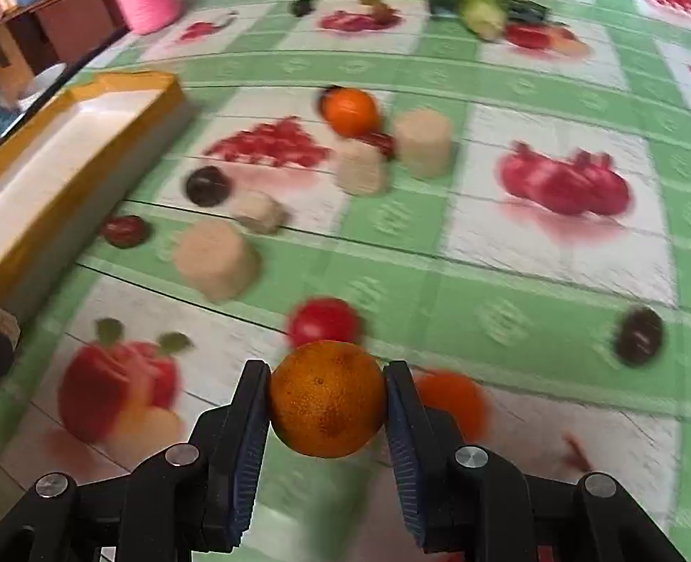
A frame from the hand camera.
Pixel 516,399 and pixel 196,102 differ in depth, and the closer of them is pixel 516,399.
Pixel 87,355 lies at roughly 211 millimetres from the camera.
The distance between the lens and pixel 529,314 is 193 millimetres.
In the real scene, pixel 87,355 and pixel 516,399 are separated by 219 millimetres, point to point.
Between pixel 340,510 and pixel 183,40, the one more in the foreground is pixel 340,510.
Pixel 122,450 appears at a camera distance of 180 millimetres.
